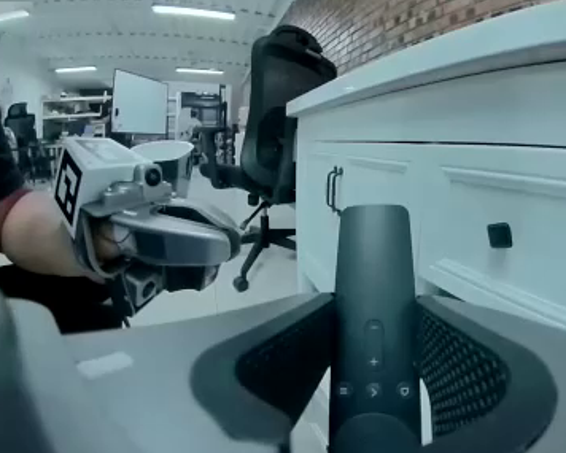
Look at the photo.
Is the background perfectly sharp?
No, the background looks somewhat soft and blurry.
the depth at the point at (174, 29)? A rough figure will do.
Around 391 cm
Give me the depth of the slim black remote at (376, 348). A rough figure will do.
Around 10 cm
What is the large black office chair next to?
It is next to the white cabinet.
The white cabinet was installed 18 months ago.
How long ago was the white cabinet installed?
18 months ago
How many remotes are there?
There is one remote.
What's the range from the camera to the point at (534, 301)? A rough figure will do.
Around 17 cm
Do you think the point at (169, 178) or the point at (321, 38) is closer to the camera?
The point at (321, 38)
